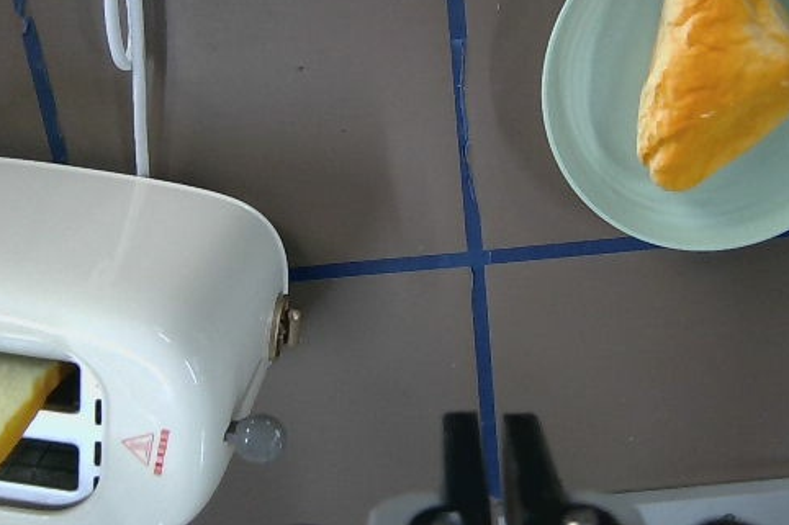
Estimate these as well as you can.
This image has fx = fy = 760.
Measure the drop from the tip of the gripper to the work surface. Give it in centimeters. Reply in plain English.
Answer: The drop is 30.3 centimeters.
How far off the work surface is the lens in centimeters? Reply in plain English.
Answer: The camera is at 43.6 centimeters.
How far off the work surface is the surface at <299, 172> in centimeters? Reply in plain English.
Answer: Its height is 0.0 centimeters.
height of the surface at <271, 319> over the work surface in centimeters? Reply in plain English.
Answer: Its height is 5.9 centimeters.
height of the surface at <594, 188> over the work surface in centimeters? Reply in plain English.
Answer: Its height is 1.8 centimeters.
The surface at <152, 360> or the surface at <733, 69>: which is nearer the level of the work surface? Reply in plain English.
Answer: The surface at <733, 69> is lower.
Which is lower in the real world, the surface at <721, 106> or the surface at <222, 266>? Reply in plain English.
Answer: It's the surface at <721, 106>.
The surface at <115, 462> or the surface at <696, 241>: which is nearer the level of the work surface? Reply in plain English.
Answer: It's the surface at <696, 241>.
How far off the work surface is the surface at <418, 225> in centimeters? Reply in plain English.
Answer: It's 0.0 centimeters up.
